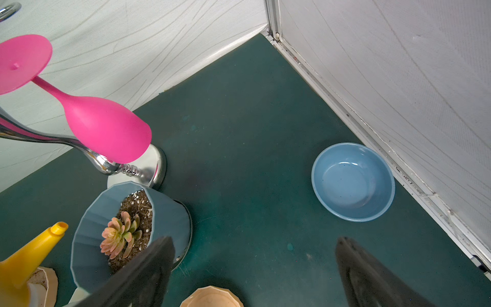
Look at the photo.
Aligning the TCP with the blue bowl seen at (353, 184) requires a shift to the right.
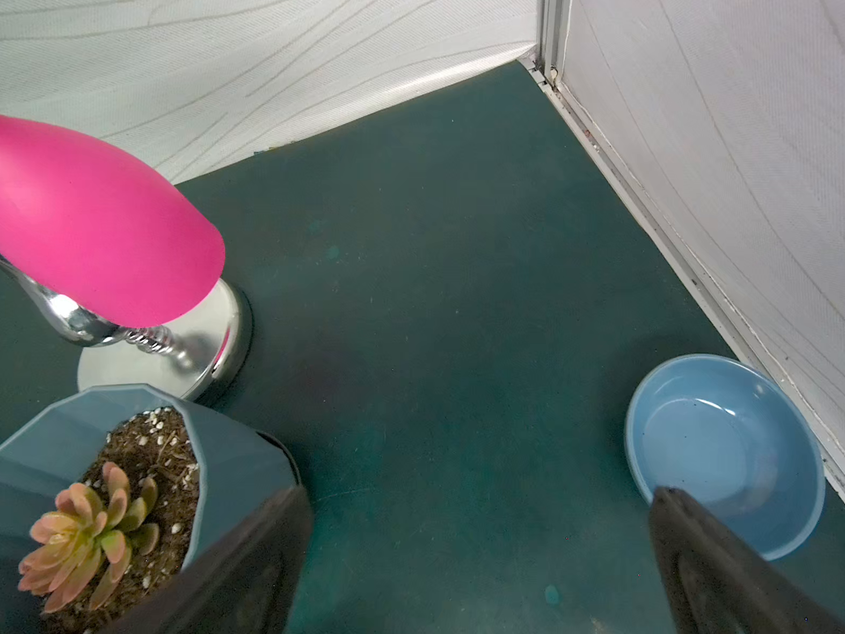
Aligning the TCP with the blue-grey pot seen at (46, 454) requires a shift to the left.
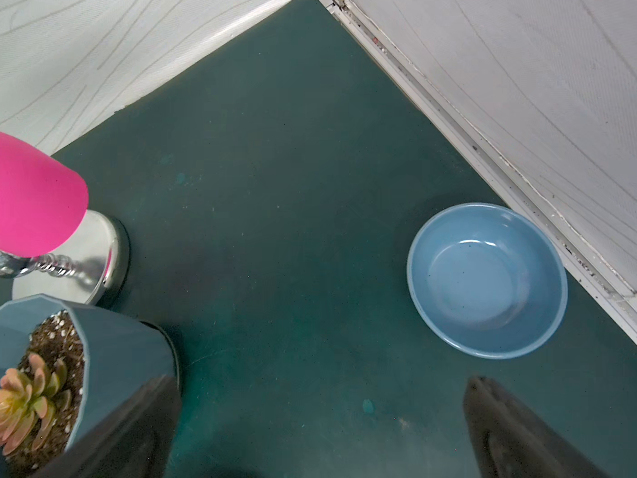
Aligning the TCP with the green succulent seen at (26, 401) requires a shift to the left.
